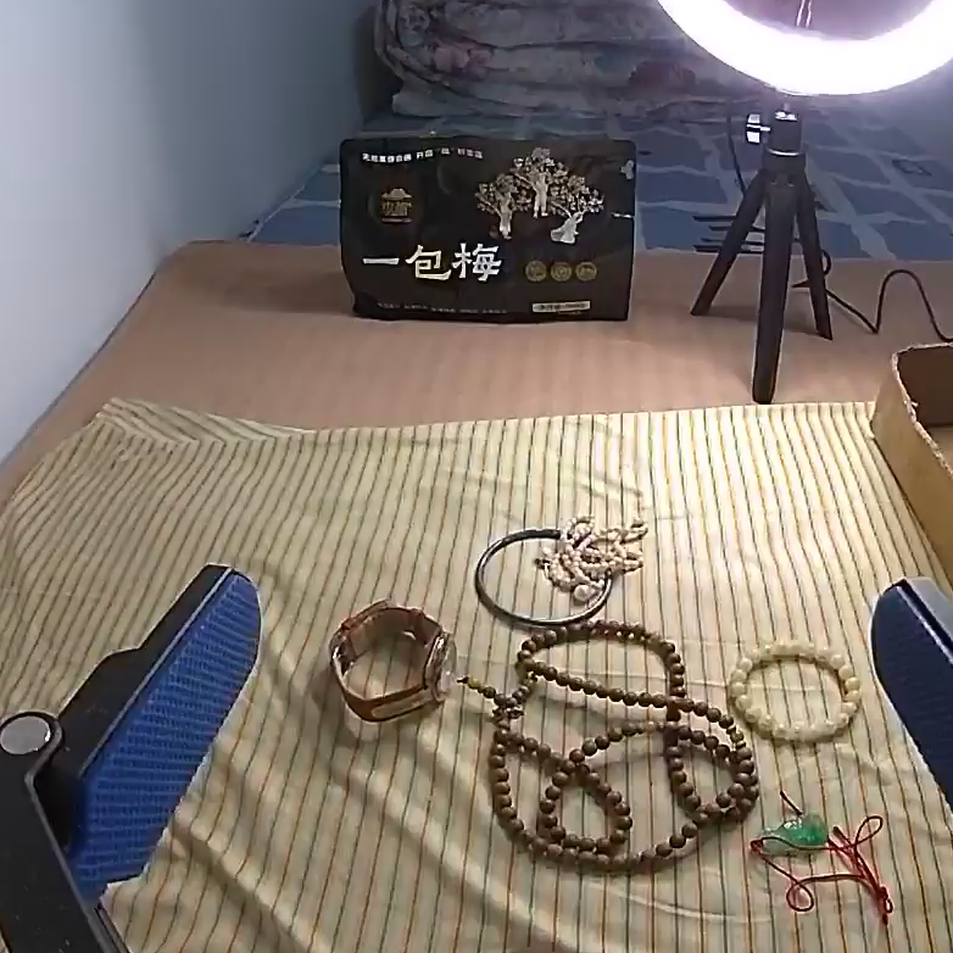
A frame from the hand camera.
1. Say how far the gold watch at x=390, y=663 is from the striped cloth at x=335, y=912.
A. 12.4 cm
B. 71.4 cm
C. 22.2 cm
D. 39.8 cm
A. 12.4 cm
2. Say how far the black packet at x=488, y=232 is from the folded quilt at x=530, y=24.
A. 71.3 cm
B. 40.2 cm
A. 71.3 cm
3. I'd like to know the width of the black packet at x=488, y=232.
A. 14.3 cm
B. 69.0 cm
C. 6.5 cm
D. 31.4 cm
A. 14.3 cm
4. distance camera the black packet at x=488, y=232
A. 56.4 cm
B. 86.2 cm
A. 56.4 cm
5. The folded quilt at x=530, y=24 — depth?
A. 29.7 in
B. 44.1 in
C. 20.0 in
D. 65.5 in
B. 44.1 in
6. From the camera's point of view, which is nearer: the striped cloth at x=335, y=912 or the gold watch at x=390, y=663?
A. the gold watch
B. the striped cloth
B. the striped cloth
